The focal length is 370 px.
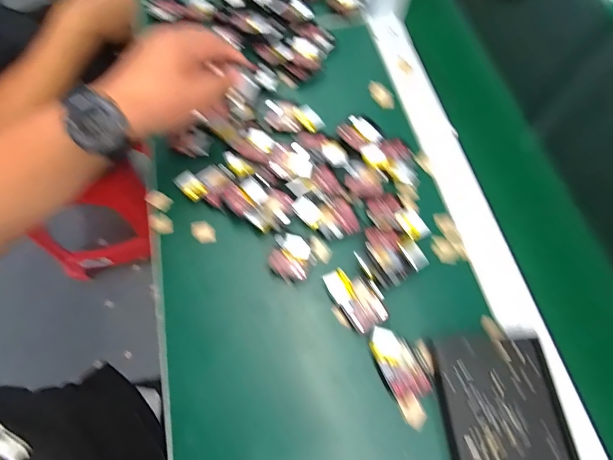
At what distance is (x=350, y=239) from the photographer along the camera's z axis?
36.6 cm

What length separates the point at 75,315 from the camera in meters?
1.055

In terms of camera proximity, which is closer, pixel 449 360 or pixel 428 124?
pixel 449 360

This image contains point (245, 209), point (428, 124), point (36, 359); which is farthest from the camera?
point (36, 359)

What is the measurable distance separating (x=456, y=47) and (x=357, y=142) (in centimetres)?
49.8

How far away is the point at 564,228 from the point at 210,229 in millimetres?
757

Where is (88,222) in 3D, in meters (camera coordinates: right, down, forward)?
(-0.637, -0.021, 1.095)

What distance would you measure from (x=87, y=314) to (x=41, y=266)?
17.9 centimetres

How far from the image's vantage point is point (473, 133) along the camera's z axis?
2.703 feet

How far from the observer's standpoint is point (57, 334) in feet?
3.378

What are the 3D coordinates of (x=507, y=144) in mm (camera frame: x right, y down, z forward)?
(429, -183, 798)

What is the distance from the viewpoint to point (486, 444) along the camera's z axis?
29.0 cm

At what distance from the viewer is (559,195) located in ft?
2.586

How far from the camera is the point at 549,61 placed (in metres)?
0.736

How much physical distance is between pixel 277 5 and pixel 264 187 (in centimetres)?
25.9

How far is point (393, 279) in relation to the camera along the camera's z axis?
1.130 ft

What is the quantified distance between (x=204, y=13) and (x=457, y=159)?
1.251 ft

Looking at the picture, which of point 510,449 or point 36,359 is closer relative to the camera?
point 510,449

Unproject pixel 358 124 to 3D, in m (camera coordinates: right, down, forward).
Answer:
(0.058, -0.116, 0.412)

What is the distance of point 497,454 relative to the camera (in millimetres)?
288

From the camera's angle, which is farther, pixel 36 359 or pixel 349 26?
pixel 36 359

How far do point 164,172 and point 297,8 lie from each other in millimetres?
284

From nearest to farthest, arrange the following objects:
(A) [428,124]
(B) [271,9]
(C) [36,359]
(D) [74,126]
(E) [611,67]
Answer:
1. (D) [74,126]
2. (A) [428,124]
3. (B) [271,9]
4. (E) [611,67]
5. (C) [36,359]
